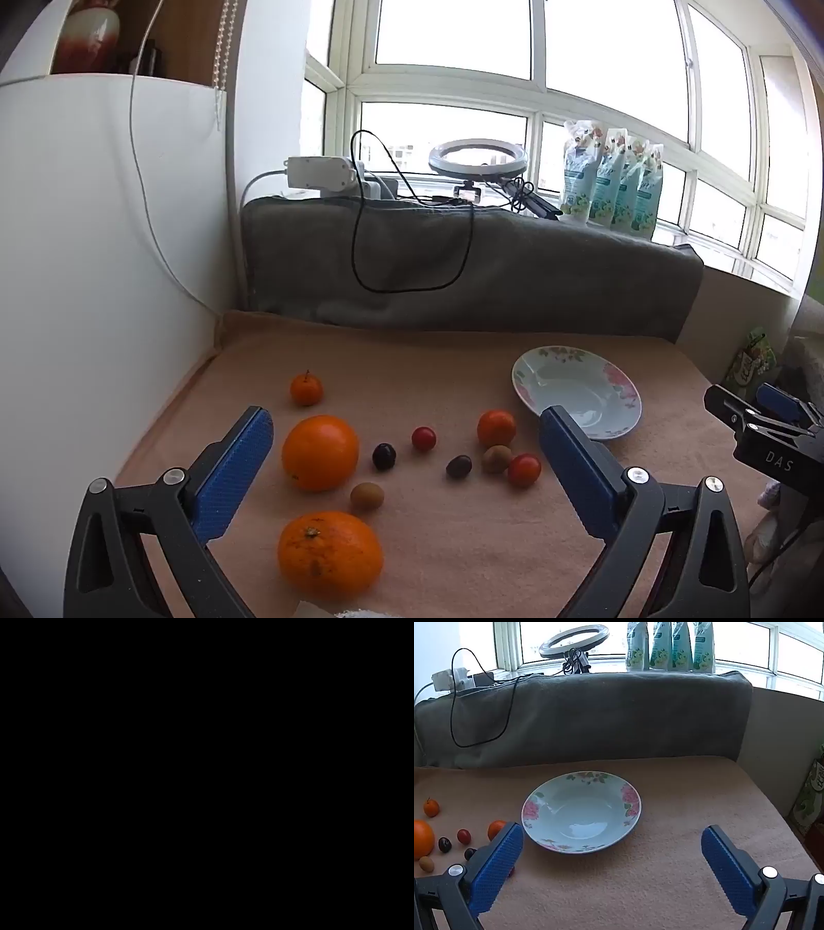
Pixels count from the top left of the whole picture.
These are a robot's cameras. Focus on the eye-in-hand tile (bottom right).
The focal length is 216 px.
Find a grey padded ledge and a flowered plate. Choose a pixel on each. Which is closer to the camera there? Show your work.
Grey padded ledge: at (581, 718), depth ≈ 39.4 cm
Flowered plate: at (581, 812), depth ≈ 33.4 cm
Compare the depths: 33.4 < 39.4
Closer: flowered plate
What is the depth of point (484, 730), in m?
0.400
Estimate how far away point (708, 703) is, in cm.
38.8
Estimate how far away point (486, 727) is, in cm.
39.6
